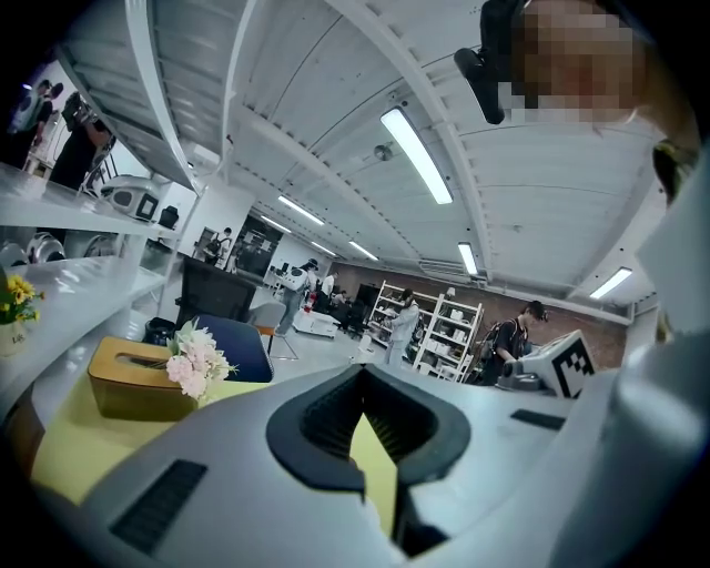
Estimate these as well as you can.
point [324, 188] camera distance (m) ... 3.11
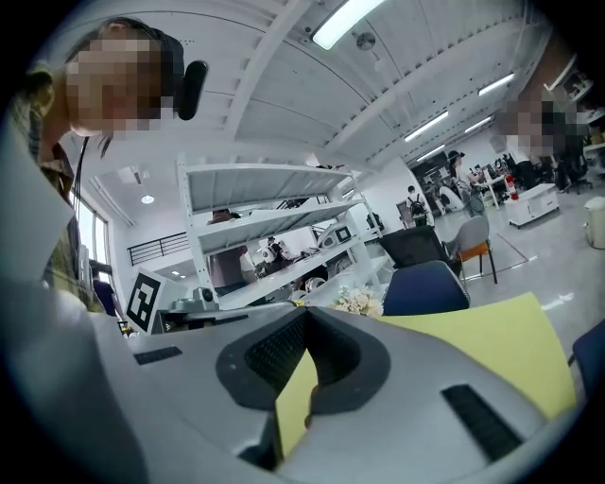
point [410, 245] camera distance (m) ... 0.93
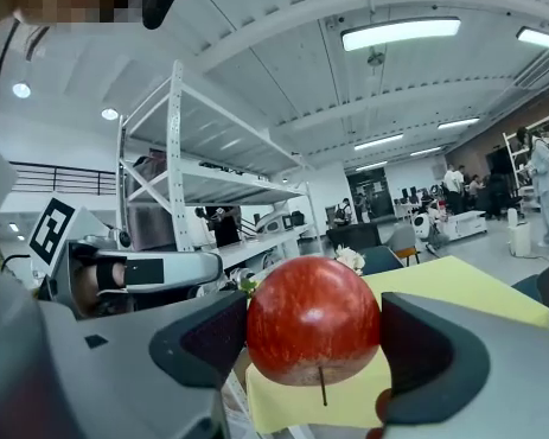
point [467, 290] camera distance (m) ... 0.37
